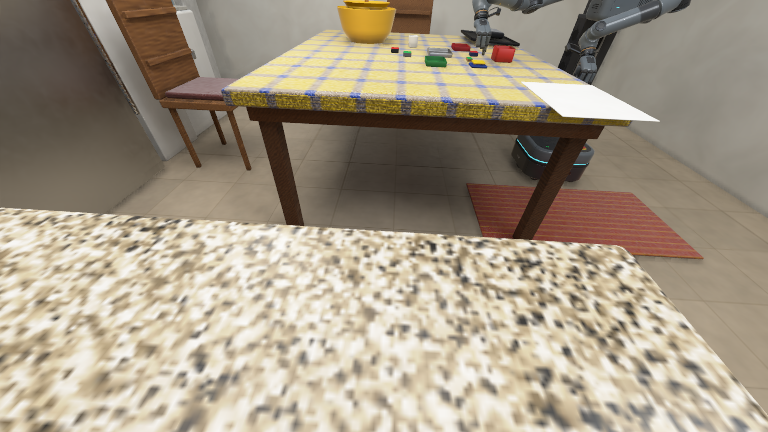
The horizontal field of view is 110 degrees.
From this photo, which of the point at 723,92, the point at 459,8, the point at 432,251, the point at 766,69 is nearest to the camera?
the point at 432,251

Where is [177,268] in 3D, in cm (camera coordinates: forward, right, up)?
(17.4, -13.3, -3.4)

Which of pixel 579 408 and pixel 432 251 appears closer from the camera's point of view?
pixel 579 408

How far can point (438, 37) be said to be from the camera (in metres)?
2.092

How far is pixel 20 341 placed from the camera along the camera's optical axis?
0.137 meters

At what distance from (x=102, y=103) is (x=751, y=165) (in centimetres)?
407.1

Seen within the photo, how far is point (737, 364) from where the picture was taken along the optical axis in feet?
3.390

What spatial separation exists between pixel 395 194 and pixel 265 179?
912 mm

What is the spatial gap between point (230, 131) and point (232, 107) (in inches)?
36.00

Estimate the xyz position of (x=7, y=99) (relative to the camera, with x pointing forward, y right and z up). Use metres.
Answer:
(1.131, -1.576, 0.488)

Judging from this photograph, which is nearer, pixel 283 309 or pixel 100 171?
pixel 283 309

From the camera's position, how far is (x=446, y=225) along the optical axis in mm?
1581

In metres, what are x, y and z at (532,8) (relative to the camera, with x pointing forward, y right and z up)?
(1.408, 0.773, 1.081)

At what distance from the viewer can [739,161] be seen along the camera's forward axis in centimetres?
189.3

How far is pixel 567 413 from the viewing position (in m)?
0.121

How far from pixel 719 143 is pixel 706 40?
2.825 ft

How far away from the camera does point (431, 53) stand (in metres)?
1.487

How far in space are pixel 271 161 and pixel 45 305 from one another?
1131mm

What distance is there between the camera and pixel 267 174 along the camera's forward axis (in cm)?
193.1

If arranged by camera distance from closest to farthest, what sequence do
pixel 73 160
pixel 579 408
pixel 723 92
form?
pixel 579 408, pixel 73 160, pixel 723 92

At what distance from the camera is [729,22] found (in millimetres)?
1999

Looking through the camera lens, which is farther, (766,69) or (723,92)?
(723,92)

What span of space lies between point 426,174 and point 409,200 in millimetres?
356
